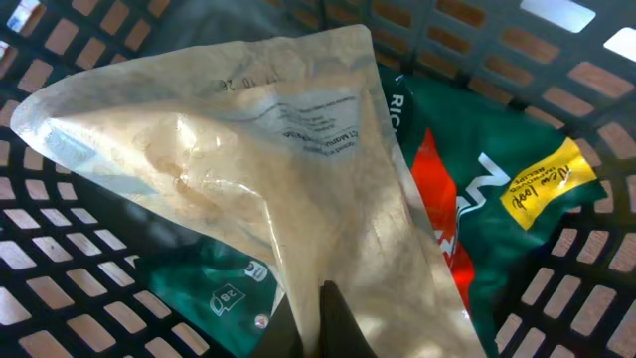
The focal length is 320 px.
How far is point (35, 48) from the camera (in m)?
0.229
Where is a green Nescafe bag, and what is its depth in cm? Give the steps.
Location: (502, 173)
Edges: (429, 216), (579, 152)
Size in pixels = √((579 - 429)² + (216 - 152)²) = 163 px
Real size ≈ 8.8 cm
Distance = focal length × real size / size in pixels = 320 × 8.8 / 163 = 17.3 cm
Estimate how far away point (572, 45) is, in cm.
13.7
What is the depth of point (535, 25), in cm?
13.9
